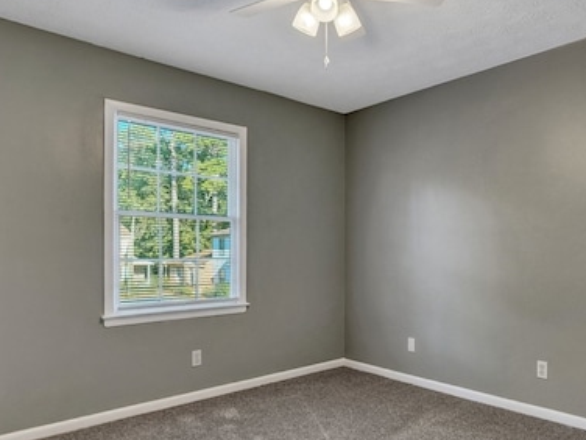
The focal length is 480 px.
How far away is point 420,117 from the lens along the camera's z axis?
411 cm

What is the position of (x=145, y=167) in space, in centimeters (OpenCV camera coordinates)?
(-104, -36, 376)

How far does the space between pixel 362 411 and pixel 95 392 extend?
6.03 ft

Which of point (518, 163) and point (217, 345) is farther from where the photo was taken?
point (217, 345)

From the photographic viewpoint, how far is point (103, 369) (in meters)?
3.48

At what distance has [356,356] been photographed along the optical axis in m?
4.63

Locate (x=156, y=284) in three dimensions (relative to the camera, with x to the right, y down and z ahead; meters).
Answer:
(-0.99, 0.50, 3.77)

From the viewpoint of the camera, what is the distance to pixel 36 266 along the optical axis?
3.29 m

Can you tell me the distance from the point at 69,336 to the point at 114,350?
1.01ft

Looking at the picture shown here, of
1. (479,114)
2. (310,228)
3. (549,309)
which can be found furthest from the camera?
(310,228)

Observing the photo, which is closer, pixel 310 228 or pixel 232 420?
pixel 232 420

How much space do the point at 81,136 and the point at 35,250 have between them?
0.80 m

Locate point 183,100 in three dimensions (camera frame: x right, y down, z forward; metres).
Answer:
(-0.80, -0.89, 3.92)

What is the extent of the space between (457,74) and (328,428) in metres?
2.81

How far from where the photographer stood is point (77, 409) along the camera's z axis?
336 cm

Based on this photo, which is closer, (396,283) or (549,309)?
(549,309)

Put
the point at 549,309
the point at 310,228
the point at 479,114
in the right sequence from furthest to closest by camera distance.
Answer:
the point at 310,228, the point at 479,114, the point at 549,309

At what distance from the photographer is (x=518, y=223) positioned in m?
3.31

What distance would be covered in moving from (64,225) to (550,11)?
3.27 m

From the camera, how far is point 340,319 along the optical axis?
4751 mm

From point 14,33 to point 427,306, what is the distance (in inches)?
134

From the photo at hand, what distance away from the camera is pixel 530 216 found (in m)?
3.24

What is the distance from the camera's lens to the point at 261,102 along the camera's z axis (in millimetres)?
4341
